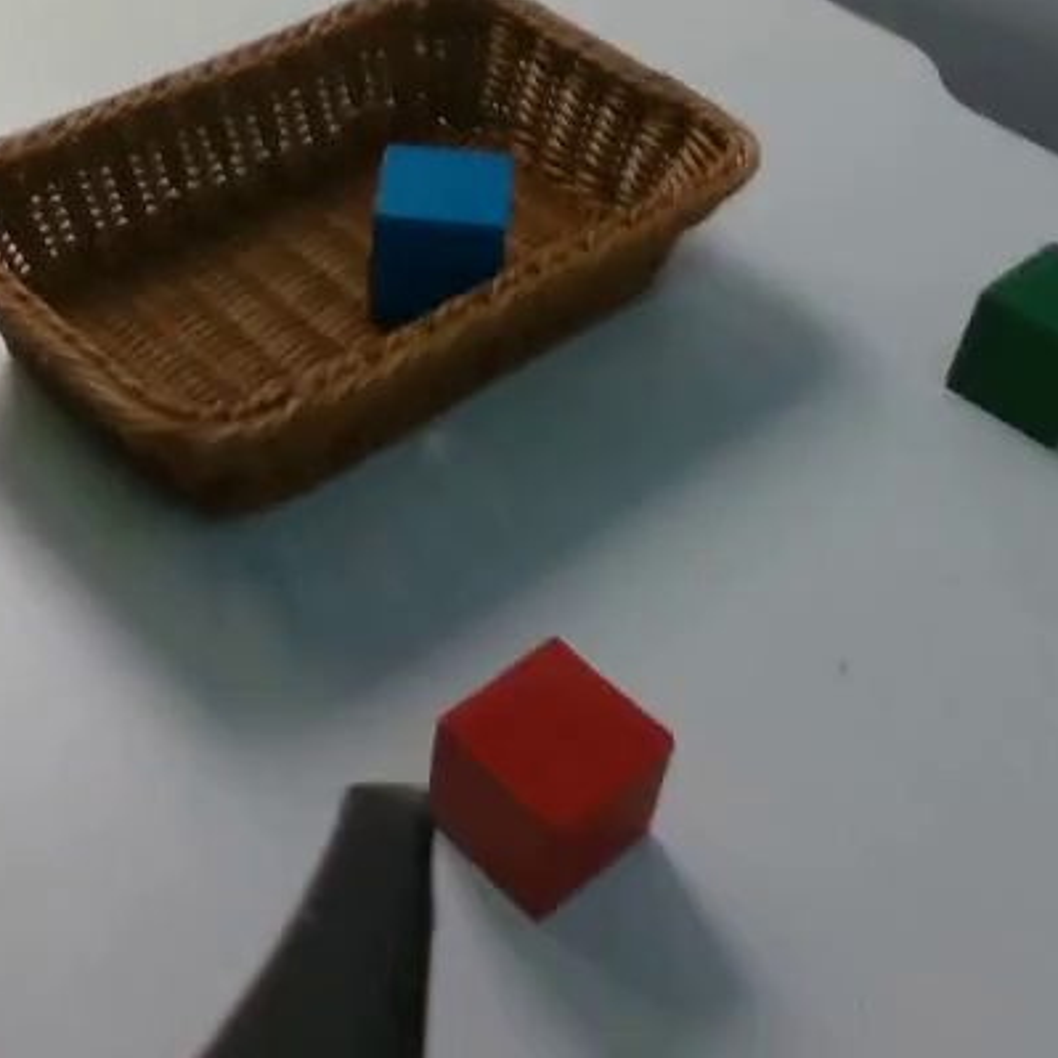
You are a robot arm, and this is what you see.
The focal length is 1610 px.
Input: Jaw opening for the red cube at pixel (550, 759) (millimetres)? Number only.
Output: 67
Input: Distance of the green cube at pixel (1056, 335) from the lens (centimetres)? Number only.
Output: 60.2
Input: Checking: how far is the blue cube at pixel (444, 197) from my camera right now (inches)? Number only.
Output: 24.3
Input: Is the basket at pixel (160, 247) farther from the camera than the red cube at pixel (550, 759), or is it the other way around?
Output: basket
